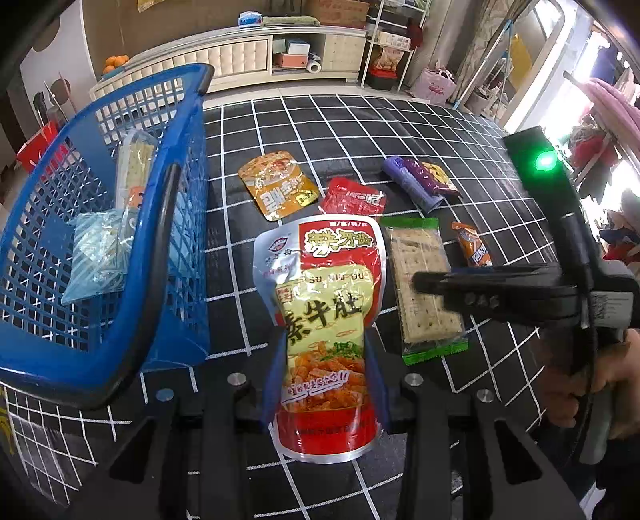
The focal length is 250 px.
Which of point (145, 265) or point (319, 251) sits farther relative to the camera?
point (319, 251)

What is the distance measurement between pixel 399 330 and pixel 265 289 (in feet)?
0.398

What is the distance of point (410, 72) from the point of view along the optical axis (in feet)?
4.149

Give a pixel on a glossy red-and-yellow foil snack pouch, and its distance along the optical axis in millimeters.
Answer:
[323,320], 115 millimeters

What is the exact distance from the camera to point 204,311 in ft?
0.559

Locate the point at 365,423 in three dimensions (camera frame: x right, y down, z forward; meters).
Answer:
(0.020, 0.074, 0.100)

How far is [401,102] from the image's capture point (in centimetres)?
39.7

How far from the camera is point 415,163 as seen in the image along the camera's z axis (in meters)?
0.258

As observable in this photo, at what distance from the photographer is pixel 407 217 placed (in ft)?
0.828

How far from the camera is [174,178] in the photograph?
81mm

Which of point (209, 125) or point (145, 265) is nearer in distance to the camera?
point (145, 265)

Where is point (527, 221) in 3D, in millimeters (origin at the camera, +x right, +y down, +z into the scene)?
(334, -78, 294)

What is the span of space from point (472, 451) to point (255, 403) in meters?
0.071

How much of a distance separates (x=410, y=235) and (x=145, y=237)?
0.213 metres

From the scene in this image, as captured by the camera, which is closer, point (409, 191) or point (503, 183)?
point (409, 191)

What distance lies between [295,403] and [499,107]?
124.63 inches

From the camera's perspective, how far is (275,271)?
0.442 ft

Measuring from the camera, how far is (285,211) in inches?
9.26
